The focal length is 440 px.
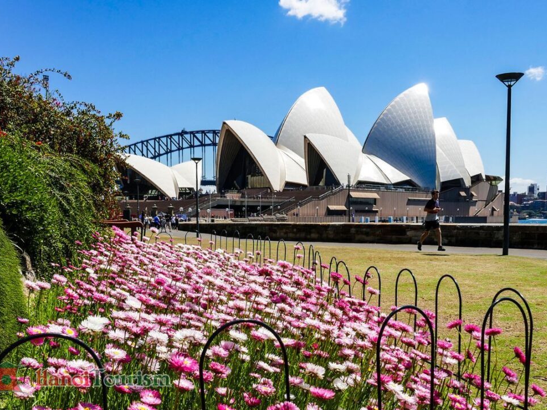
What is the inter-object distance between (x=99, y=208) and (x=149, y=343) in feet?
21.8

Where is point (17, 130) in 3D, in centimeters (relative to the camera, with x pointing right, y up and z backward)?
(-391, 115, -680)

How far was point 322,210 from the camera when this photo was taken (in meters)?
49.4

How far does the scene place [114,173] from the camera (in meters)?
9.71

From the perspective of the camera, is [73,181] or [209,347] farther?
[73,181]

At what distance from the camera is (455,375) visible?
9.01ft

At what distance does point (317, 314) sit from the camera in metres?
3.04

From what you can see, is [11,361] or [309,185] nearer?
[11,361]

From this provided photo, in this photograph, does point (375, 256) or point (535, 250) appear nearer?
point (375, 256)

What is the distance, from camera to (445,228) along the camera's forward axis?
43.2ft

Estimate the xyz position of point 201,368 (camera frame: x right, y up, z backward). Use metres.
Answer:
(-0.23, -0.53, -1.43)

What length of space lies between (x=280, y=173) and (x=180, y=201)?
542 inches

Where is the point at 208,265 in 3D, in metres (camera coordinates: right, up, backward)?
(-0.58, -0.54, -3.94)

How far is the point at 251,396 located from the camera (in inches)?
66.8

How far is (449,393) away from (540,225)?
1033 cm

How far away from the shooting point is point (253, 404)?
1.47 metres

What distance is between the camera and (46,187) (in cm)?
446

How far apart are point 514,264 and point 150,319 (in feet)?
25.1

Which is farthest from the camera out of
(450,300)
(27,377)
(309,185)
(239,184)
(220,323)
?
(239,184)

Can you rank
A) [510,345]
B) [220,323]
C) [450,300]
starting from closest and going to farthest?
1. [220,323]
2. [510,345]
3. [450,300]

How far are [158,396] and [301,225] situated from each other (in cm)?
1506

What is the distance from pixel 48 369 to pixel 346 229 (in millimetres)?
14147

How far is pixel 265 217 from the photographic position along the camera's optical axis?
41076mm
